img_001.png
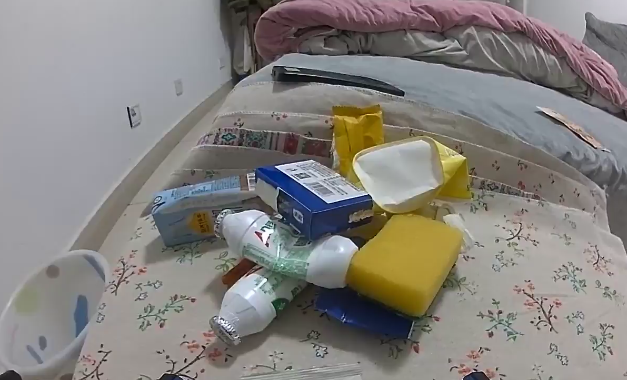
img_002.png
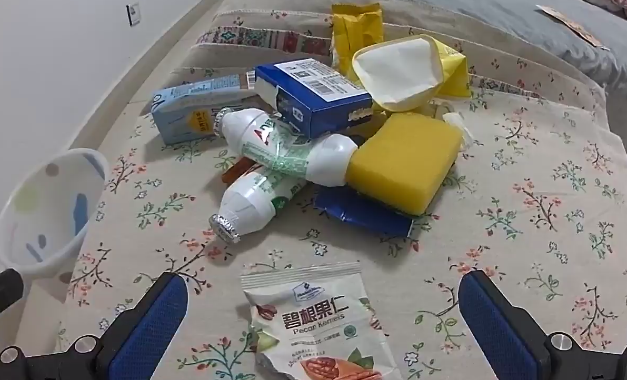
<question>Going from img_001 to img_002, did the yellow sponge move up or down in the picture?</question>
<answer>up</answer>
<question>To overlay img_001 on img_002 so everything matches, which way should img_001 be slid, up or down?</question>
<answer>up</answer>
